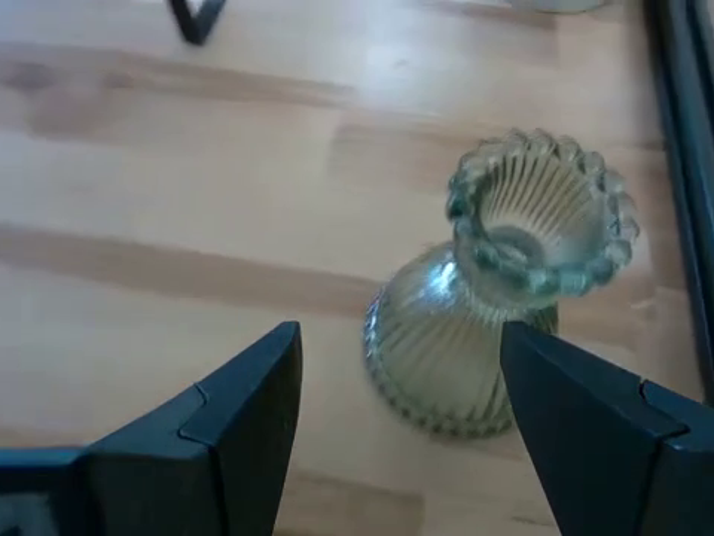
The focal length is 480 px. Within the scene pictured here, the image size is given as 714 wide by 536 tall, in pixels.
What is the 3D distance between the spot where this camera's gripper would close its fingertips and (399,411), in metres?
0.067

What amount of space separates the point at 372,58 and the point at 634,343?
0.579ft

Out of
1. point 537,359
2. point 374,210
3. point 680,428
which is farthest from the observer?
point 374,210

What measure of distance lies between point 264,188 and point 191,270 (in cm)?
4.6

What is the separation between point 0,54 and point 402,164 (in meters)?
0.211

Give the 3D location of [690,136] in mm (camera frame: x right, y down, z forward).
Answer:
(141, -55, 199)

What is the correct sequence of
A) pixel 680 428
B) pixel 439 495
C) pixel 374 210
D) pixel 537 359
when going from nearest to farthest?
1. pixel 680 428
2. pixel 537 359
3. pixel 439 495
4. pixel 374 210

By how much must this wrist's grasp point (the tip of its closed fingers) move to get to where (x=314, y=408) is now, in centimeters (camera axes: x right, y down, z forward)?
(-2.8, 3.0, 6.1)

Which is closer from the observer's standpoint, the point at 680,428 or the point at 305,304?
the point at 680,428

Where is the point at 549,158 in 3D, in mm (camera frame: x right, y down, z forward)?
(40, -23, 99)

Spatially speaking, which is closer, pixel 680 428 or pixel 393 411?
pixel 680 428

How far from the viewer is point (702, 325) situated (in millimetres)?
174

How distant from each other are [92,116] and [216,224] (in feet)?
0.287

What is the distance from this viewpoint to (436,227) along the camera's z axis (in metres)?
0.200

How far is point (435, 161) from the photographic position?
8.45 inches

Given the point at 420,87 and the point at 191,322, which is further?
the point at 420,87

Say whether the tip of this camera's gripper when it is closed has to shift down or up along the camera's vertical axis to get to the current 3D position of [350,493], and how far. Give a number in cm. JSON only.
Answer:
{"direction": "down", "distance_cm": 5.5}

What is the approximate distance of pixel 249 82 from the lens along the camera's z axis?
236mm

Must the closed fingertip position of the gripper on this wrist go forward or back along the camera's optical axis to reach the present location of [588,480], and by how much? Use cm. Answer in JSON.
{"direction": "back", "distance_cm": 3.5}

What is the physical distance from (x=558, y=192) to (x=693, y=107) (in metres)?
0.153

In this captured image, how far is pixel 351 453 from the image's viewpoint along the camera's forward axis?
16.3 centimetres

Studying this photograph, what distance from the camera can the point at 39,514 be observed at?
0.037 meters

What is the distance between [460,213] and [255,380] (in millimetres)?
53

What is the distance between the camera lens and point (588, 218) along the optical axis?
97 mm

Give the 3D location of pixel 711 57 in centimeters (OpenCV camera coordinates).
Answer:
(16.1, -9.6, 21.4)

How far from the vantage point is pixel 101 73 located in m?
0.239

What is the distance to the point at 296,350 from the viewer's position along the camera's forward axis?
9.7 cm
